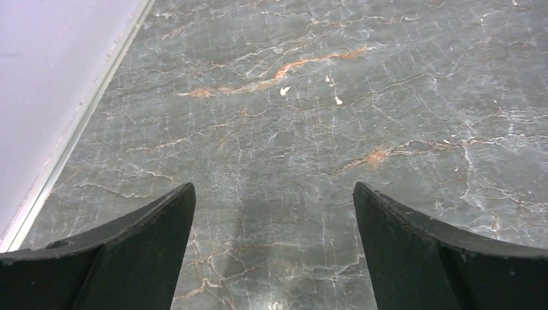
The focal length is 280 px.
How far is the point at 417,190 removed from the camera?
19.2cm

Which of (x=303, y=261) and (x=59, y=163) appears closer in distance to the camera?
(x=303, y=261)

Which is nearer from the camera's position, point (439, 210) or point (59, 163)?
point (439, 210)

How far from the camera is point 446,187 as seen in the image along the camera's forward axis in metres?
0.189

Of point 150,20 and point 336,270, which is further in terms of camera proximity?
point 150,20

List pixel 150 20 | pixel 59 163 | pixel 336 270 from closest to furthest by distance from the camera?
pixel 336 270 → pixel 59 163 → pixel 150 20

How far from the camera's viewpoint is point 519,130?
196mm

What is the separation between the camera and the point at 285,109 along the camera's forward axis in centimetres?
23.6

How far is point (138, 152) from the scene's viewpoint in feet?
0.799

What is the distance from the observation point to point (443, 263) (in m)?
0.070

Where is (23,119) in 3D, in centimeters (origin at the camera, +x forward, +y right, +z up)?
(26.8, -24.8, 3.5)

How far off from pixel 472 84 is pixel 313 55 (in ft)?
0.428

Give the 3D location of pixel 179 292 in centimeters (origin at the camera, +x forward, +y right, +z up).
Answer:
(19.1, -6.8, -9.4)

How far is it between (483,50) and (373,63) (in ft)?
0.287

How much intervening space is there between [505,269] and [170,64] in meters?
0.296

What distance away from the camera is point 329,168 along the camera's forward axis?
8.21 inches

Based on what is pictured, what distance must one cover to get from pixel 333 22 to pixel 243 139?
0.145 m

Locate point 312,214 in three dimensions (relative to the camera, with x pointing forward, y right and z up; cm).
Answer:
(19.7, 2.4, -4.1)

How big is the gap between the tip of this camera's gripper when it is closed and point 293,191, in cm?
5.9

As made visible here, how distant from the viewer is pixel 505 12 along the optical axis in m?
0.238

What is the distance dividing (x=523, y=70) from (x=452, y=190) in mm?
117

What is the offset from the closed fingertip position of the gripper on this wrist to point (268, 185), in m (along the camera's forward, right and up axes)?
(0.062, -0.006, -0.003)

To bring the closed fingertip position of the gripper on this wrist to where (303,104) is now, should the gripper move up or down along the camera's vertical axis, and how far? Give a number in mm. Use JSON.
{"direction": "up", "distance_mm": 61}

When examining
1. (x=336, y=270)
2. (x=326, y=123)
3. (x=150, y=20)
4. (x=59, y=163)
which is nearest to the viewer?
(x=336, y=270)

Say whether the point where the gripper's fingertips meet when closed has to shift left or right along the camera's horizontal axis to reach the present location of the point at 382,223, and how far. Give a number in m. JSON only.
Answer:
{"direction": "right", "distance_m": 0.043}

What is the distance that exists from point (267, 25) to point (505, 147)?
0.227 meters

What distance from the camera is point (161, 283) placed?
0.344 ft
